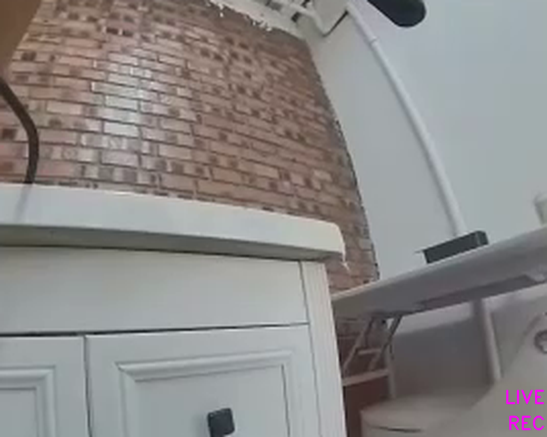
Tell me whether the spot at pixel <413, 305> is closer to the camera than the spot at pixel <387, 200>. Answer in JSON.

{"answer": true}

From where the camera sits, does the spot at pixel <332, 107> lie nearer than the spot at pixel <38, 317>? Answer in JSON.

{"answer": false}

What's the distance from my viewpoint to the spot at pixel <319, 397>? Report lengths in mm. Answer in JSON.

{"answer_mm": 378}

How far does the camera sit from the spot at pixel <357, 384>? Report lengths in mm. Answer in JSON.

{"answer_mm": 933}

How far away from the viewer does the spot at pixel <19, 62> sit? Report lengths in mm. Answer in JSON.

{"answer_mm": 826}

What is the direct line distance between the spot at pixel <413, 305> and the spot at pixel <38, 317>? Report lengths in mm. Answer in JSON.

{"answer_mm": 894}

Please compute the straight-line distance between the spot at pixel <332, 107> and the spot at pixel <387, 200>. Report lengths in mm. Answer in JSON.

{"answer_mm": 633}

